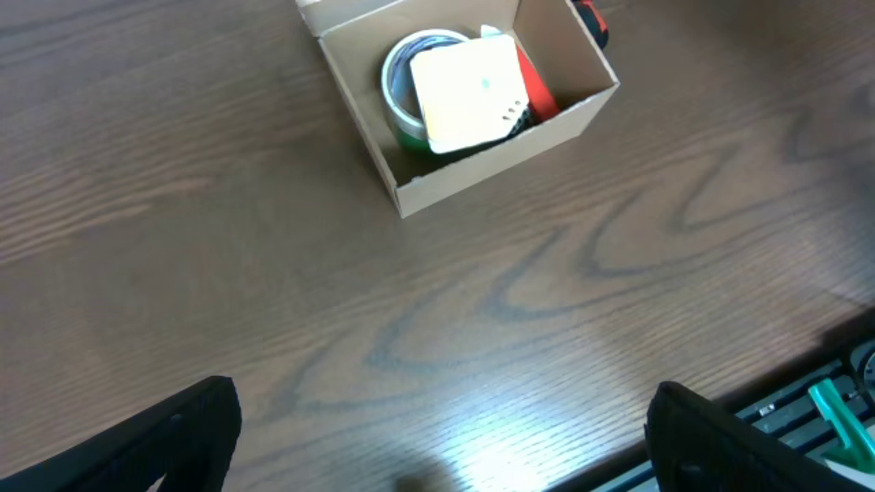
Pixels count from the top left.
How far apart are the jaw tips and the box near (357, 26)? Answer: 0.33 meters
